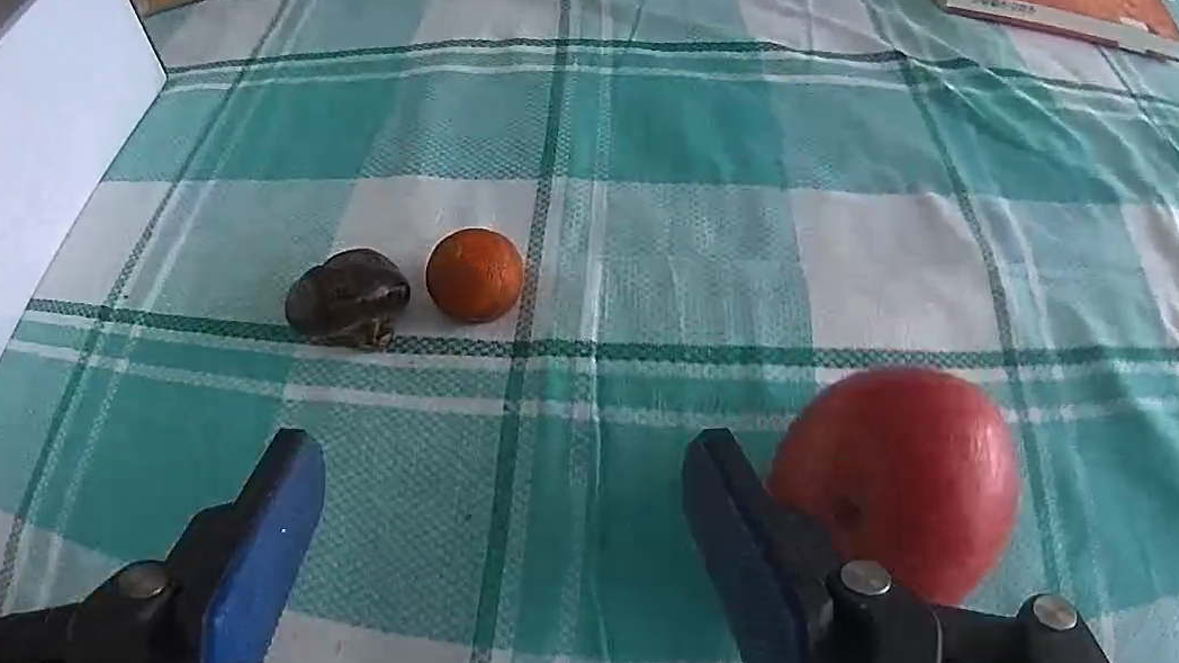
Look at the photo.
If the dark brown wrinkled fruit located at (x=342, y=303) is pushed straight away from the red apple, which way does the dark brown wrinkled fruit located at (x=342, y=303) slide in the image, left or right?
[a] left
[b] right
[a] left
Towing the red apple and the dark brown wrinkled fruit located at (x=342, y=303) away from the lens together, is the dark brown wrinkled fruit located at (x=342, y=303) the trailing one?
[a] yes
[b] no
[b] no
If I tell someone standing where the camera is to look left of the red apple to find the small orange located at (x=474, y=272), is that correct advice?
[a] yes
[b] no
[a] yes
